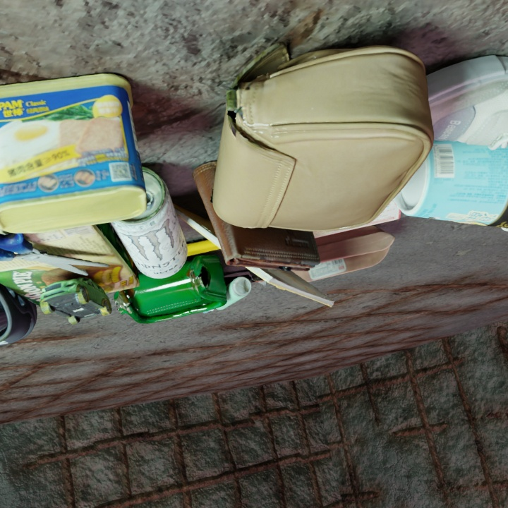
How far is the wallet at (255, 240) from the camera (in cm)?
60.5
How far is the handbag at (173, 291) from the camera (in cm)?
83.7
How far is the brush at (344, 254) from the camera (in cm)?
86.3
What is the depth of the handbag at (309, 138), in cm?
48.8
